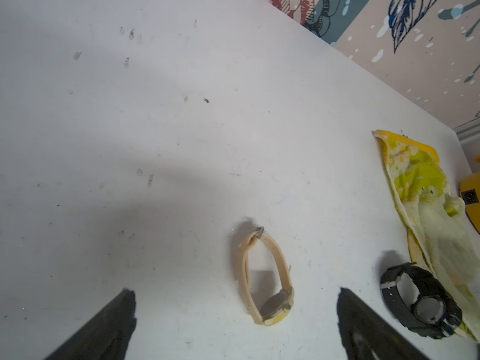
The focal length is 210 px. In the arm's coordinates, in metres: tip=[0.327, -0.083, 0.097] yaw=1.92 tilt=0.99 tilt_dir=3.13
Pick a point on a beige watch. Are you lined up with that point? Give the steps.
Beige watch: pixel (267, 289)
Spot straight below the gripper: (184, 292)
Offset right in the picture: about 0.079 m
Offset up in the picture: about 0.001 m
Picture right, in the arm's axes = (cos(yaw), sin(yaw)) = (cos(1.92), sin(1.92)) = (-0.342, 0.940)
Picture up, in the arm's axes = (-sin(yaw), cos(yaw)) = (-0.940, -0.342)
Move = offset right * picture right + offset up * picture up = 0.079 * (-0.342, 0.940) + 0.001 * (-0.940, -0.342) = (-0.028, 0.074) m
Target = tip + move = (0.327, -0.083) + (-0.028, 0.074) = (0.299, -0.009) m
Distance to move = sqrt((-0.028)^2 + 0.074^2) = 0.079 m
Lined up (within 0.02 m)? 0.079 >= 0.02, so no
